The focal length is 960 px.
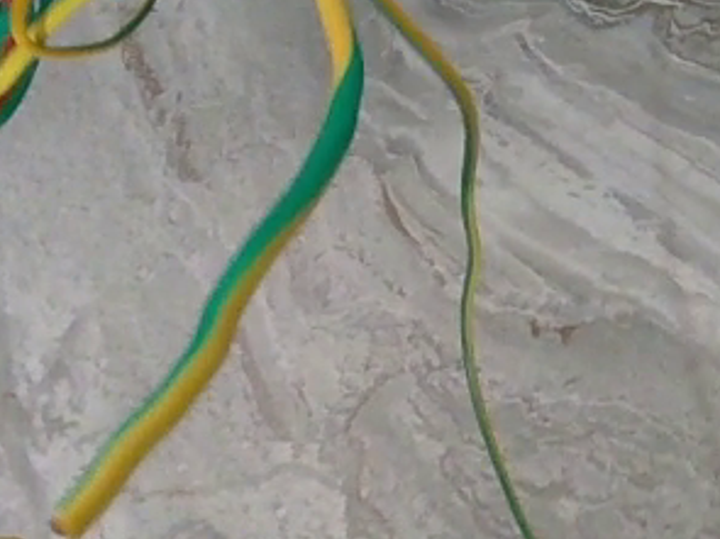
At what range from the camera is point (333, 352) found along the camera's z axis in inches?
9.69

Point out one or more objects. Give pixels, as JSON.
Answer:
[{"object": "green-and-yellow cable", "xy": [242, 281]}, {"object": "thin green strand", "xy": [469, 340]}]

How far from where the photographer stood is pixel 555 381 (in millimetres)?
208

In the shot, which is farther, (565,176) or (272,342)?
(272,342)

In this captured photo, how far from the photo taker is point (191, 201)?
30.7 cm

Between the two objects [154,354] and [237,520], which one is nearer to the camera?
[237,520]

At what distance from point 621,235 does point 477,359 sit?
0.142 feet

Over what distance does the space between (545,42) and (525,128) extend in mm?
27

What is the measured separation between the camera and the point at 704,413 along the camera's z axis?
0.186 meters

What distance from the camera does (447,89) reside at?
0.868 feet

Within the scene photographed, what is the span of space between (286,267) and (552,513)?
0.108 metres

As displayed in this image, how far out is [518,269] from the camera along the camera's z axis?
0.225m

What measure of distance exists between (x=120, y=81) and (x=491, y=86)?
17.1 cm

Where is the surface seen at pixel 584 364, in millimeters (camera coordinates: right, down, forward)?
(48, 20, 206)

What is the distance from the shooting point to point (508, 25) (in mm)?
262

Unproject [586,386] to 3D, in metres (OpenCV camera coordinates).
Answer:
(0.048, 0.025, 0.203)

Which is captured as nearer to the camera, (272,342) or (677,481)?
(677,481)

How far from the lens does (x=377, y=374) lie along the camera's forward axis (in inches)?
9.27
